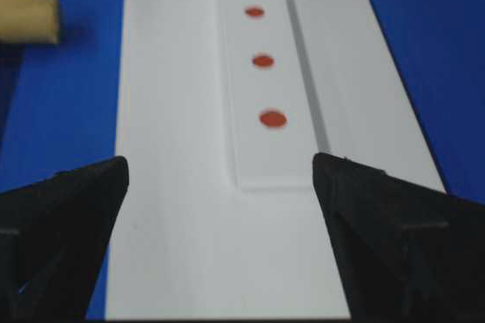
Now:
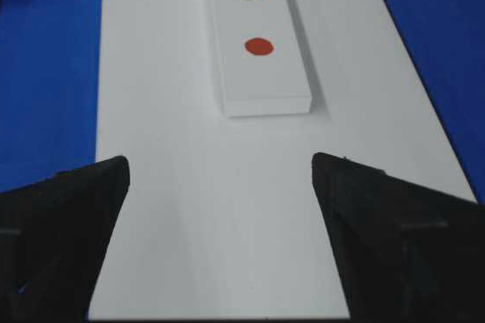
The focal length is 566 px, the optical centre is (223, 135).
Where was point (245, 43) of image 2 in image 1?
[260, 115]
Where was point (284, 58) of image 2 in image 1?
[297, 131]
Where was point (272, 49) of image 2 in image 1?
[285, 121]
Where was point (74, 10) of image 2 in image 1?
[93, 69]
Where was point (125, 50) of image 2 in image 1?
[142, 114]
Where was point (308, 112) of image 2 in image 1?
hidden
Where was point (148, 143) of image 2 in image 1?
[162, 214]
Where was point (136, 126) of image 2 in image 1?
[150, 196]
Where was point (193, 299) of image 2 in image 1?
out of view
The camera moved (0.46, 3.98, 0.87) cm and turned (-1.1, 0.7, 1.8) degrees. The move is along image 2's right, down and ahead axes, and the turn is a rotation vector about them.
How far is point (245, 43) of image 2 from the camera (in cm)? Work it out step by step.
Match in image 1: (260, 115)
Lens distortion: small
With the camera's turn undone = (260, 115) rotated by (1.1, -0.7, -1.8) degrees = (252, 103)
Parallax in y = 103 - 43 = 60 px
Pixels from centre = 103 - 135 = -32 px
Depth = (focal length * move down - pixels from centre * move ahead) / parallax = (566 * 3.98 - (-32) * 0.87) / 60 = (2252.68 - (-27.84)) / 60 = 2280.52 / 60 = 38.0 cm
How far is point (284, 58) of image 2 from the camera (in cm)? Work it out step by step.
Match in image 1: (297, 131)
Lens distortion: small
With the camera's turn undone = (297, 131) rotated by (1.1, -0.7, -1.8) degrees = (290, 118)
Parallax in y = 118 - 58 = 60 px
Pixels from centre = 118 - 135 = -17 px
Depth = (focal length * move down - pixels from centre * move ahead) / parallax = (566 * 3.98 - (-17) * 0.87) / 60 = (2252.68 - (-14.79)) / 60 = 2267.47 / 60 = 37.8 cm
